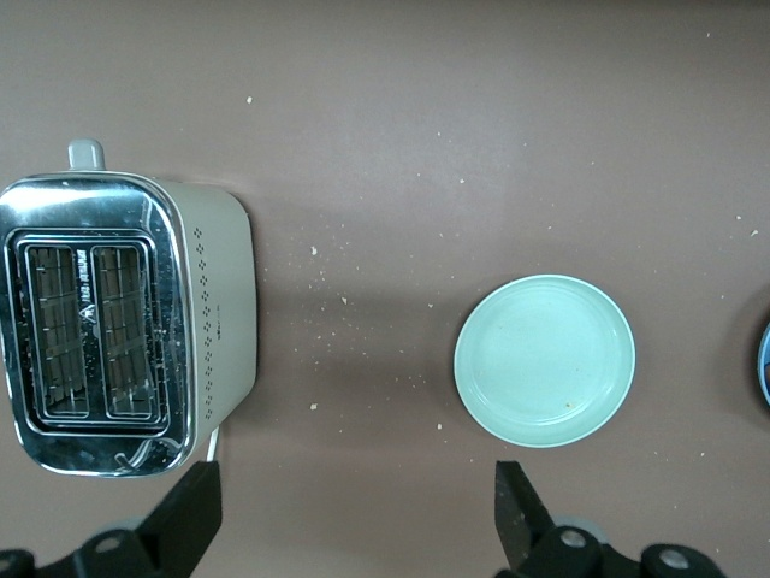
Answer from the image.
The toaster should sit in the middle of the final image. Adding canvas is not allowed, only trimming: which side, right or left?
A. right
B. left
A
Is it true that the toaster is anywhere but the left half of the image?
A. no
B. yes
A
